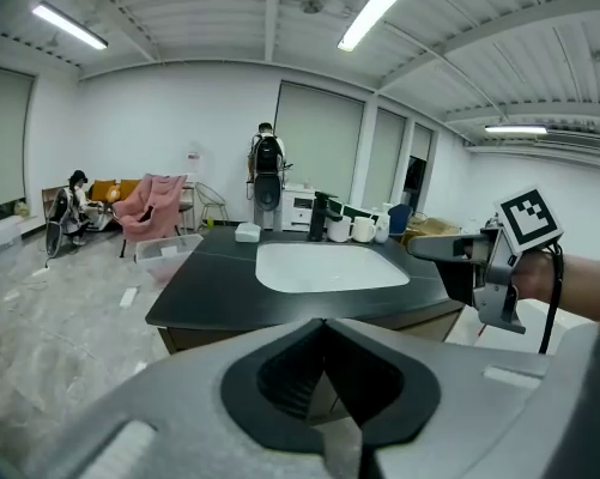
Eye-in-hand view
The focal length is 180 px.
I'm trying to figure out how much farther back the point at (208, 89) is than the point at (267, 289). Any idea?

1.88 metres.

How far does the camera sit from the point at (363, 174)?

3.20 metres.

I want to know how far the point at (315, 139) is from the camera.

2.97 metres.

From where this photo was taken, how far away is the point at (158, 194)?

1.92 metres.

The point at (381, 109) is further than the point at (376, 278) by how much?

2.42 metres.

Between the point at (158, 194) and the point at (363, 174), what's the distance?

3.29 metres.

